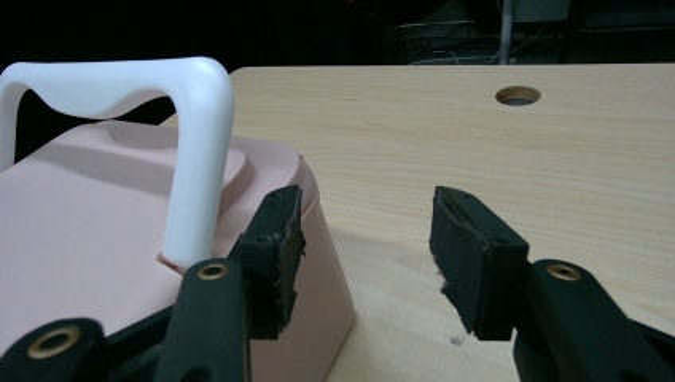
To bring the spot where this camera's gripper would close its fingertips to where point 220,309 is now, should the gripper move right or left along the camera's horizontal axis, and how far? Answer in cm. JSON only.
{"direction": "left", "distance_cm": 2.9}

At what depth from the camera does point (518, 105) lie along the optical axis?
418 mm

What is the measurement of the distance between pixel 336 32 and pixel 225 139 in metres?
1.776

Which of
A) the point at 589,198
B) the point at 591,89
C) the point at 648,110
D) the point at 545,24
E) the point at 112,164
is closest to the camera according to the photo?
the point at 112,164

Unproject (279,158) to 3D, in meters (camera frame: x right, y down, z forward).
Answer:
(-0.028, -0.016, 0.170)

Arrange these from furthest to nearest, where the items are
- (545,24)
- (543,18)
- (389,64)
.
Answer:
(389,64) → (545,24) → (543,18)

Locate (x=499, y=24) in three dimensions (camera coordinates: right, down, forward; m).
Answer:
(0.887, -0.908, 1.881)

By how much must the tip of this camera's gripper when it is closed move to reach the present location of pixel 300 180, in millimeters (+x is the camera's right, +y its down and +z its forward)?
(-26, -11, 51)

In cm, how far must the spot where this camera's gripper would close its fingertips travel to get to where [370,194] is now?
23.9

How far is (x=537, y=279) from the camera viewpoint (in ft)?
0.216

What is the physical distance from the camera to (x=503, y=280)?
0.233ft

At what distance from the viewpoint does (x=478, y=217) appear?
81mm

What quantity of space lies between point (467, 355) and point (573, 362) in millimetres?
194

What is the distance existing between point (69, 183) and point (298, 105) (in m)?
0.381

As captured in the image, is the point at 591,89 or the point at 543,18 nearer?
the point at 591,89

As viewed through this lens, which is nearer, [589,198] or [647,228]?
[647,228]

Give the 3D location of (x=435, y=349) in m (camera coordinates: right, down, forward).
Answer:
(0.065, 0.104, 0.226)

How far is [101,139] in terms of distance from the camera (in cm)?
21.5

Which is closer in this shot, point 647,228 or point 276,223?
point 276,223

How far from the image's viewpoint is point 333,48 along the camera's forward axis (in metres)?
1.777

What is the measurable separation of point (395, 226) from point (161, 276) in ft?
0.731

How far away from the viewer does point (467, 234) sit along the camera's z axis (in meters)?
0.078

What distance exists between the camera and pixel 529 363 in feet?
0.222

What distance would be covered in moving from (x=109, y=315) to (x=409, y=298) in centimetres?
20.6

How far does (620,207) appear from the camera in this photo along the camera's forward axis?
0.894 ft

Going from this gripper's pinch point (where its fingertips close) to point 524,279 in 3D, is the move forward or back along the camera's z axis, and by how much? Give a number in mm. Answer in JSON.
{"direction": "back", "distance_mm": 42}
